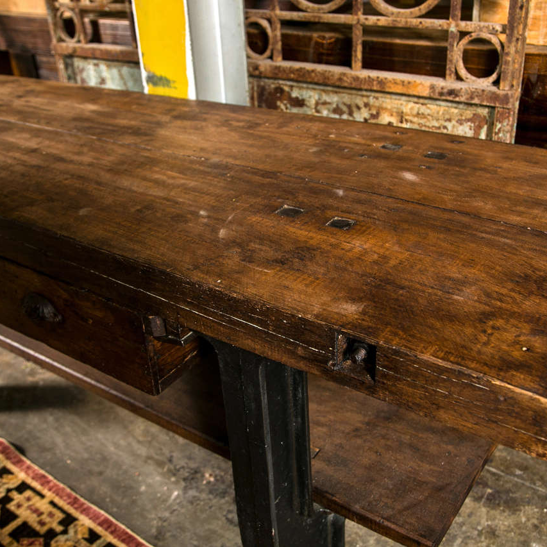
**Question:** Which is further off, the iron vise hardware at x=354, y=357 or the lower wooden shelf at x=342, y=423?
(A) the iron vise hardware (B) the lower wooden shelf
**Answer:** B

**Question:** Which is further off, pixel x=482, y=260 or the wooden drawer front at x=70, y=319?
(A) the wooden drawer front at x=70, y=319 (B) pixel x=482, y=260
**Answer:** A

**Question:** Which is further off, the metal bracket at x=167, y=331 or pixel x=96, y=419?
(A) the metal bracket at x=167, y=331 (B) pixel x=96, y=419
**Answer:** B

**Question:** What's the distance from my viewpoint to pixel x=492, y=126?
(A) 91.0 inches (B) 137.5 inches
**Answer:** A

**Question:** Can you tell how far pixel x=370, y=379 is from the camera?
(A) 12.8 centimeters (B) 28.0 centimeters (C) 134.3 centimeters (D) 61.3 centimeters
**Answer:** C

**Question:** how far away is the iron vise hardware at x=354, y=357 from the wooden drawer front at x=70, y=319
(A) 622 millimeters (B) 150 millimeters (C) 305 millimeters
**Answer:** A

